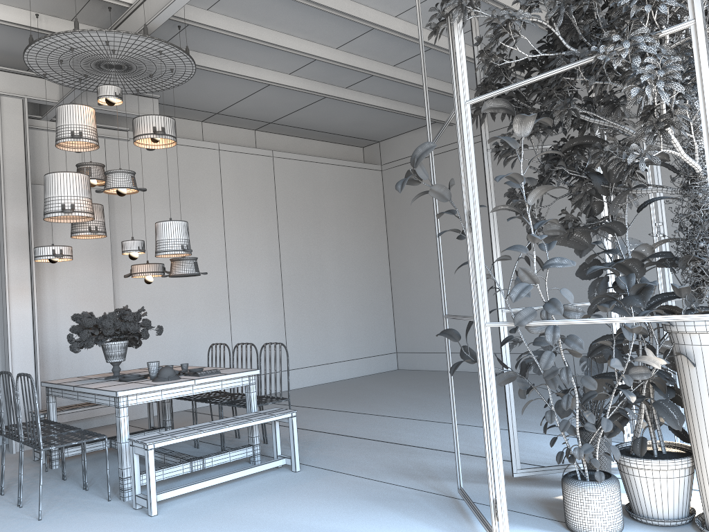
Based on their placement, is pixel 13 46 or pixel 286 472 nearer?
pixel 286 472

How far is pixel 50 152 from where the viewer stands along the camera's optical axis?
7.64m

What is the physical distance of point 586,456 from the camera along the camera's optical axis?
320cm

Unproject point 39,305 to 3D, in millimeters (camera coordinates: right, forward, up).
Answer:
(-3710, 7222, -468)

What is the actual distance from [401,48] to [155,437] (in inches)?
211

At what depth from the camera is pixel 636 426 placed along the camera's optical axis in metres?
3.40

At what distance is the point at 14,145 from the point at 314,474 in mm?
4990

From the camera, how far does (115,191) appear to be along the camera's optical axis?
542 centimetres

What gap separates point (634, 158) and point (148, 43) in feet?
14.0

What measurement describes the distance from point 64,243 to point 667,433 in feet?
22.3

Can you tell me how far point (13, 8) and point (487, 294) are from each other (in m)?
5.40

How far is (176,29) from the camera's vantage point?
6.51 meters

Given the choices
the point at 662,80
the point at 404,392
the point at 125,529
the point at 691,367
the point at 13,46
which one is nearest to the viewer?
the point at 662,80

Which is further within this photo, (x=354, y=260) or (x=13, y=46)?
(x=354, y=260)

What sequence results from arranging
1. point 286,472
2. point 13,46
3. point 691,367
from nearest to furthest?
point 691,367 → point 286,472 → point 13,46

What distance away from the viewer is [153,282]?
8.39m

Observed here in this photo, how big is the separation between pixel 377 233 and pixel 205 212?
3578 mm

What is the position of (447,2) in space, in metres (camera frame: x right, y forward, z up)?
(0.48, 3.17, 1.36)

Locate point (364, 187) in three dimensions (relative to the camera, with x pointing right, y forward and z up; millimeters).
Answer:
(185, 11344, 1452)

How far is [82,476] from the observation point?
4841mm

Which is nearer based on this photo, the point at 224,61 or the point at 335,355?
the point at 224,61

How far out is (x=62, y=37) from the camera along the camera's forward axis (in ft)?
16.7

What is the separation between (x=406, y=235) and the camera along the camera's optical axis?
11257 mm
